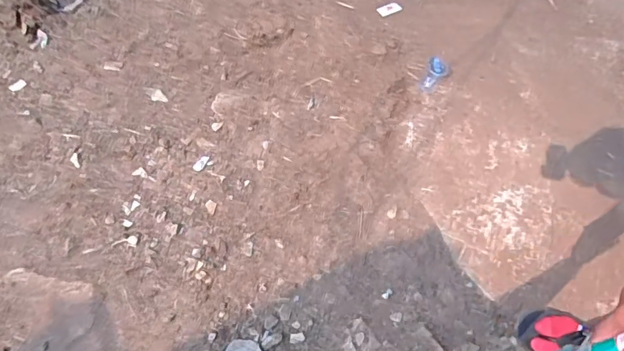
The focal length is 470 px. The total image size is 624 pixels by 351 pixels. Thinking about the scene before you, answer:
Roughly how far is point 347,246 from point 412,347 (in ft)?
0.880

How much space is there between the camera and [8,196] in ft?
3.904

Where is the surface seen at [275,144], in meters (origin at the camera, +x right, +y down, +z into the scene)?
(-0.095, -0.083, 1.250)

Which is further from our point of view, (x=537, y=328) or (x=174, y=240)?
(x=174, y=240)

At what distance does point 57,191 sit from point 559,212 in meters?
1.263

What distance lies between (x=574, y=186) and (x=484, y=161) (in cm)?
24.5

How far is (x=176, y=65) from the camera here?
1.434m

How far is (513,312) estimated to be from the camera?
3.410ft

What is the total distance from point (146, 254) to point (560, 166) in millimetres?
1091

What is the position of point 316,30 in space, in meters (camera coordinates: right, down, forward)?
(0.015, -0.450, 1.461)

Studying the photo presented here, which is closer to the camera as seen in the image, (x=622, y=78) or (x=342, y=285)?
(x=342, y=285)

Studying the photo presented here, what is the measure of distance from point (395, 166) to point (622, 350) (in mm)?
770

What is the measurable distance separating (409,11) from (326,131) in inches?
21.57

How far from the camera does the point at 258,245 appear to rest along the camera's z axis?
44.10 inches

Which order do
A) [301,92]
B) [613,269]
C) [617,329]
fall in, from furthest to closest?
[301,92], [613,269], [617,329]

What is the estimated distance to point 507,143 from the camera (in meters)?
1.276

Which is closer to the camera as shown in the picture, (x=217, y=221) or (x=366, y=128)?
(x=217, y=221)

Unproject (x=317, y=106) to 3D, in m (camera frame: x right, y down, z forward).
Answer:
(0.017, -0.193, 1.310)

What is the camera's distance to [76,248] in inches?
43.86

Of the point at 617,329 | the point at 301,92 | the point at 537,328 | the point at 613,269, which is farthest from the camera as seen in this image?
the point at 301,92

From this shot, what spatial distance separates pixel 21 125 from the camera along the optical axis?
4.310ft

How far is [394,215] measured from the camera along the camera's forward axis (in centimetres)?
116.3

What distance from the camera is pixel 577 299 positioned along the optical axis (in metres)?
1.059
